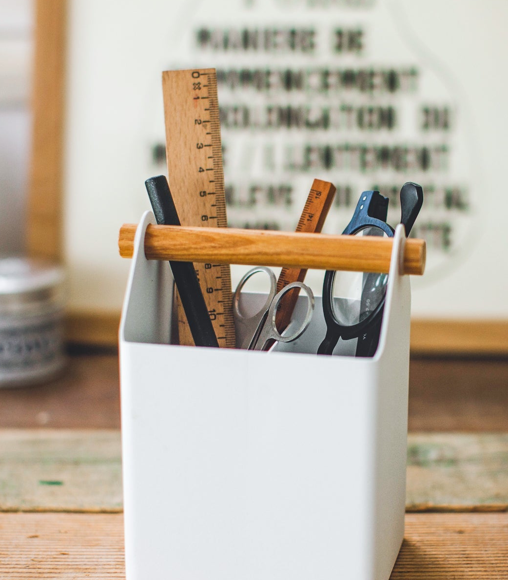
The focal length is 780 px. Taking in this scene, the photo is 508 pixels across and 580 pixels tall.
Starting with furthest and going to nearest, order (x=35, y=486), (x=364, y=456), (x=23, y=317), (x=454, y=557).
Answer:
(x=23, y=317)
(x=35, y=486)
(x=454, y=557)
(x=364, y=456)

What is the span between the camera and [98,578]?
42 centimetres

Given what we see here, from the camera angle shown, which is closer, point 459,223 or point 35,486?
point 35,486

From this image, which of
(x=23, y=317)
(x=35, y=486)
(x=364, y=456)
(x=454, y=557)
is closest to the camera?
(x=364, y=456)

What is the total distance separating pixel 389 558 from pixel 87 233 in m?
0.53

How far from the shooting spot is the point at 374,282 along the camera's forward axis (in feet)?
1.34

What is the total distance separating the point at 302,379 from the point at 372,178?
491 mm

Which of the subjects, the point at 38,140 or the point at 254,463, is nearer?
the point at 254,463

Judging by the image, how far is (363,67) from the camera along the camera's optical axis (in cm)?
81

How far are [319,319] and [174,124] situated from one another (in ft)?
0.44

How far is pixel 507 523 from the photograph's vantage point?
1.58ft

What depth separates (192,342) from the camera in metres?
0.43

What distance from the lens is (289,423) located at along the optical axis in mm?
363

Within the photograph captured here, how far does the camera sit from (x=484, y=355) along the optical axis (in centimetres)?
81

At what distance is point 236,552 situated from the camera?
1.25 feet

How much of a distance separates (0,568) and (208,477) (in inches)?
5.7

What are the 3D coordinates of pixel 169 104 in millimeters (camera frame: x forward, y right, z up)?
(426, -45, 100)

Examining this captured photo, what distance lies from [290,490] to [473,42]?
59 centimetres

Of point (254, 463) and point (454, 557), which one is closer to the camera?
point (254, 463)

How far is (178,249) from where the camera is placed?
395 millimetres

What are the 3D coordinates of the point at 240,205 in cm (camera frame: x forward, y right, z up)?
(82, -1, 9)

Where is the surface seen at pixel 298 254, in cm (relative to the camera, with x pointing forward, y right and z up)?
(38, 2, 2)
